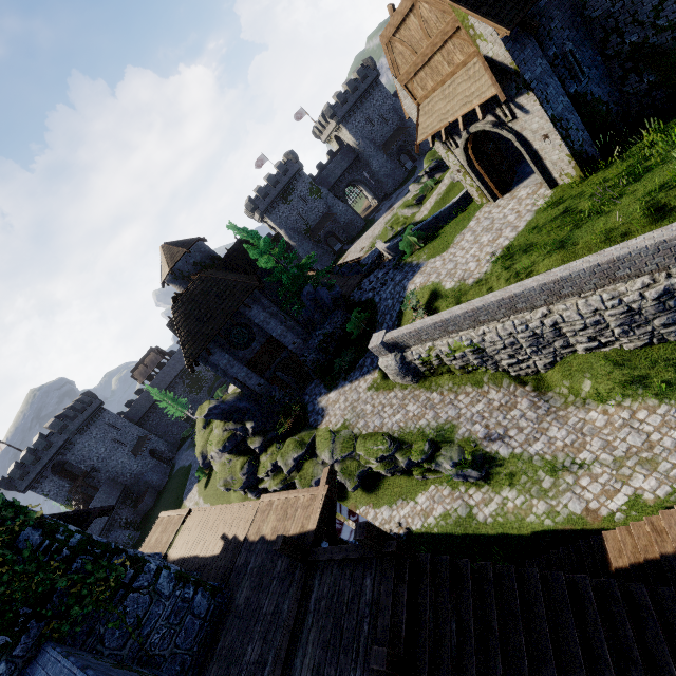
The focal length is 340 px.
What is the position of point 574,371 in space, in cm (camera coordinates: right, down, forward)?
(872, 123, 1248)

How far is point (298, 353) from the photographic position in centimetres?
2395

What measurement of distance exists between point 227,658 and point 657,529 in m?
10.7

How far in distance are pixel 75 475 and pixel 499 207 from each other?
2408 inches

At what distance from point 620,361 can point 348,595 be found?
1115cm

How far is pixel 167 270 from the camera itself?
31.8 m

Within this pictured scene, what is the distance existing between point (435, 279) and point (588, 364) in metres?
7.57

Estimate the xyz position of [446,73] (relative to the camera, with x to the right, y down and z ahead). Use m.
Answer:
(4.30, -10.52, 13.44)

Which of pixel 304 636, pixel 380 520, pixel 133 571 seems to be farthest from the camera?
pixel 380 520

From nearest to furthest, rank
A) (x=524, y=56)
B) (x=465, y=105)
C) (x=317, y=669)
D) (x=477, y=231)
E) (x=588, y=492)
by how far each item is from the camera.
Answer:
(x=317, y=669) < (x=588, y=492) < (x=524, y=56) < (x=465, y=105) < (x=477, y=231)

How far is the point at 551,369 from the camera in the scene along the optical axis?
13.2 m

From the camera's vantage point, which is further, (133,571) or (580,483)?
(580,483)

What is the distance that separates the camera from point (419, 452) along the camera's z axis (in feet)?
49.3

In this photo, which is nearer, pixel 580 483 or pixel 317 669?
pixel 317 669

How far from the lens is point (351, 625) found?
6.90 metres

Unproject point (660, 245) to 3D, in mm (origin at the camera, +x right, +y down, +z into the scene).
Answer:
(8682, -2487, 9094)

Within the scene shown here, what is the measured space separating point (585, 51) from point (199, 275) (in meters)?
21.9

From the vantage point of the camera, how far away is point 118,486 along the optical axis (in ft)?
159

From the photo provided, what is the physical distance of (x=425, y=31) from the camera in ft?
41.2

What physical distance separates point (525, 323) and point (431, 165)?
2625 centimetres

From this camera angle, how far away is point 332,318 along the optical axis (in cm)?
2398

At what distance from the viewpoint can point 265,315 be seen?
22.8 meters

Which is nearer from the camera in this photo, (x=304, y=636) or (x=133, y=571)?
(x=304, y=636)
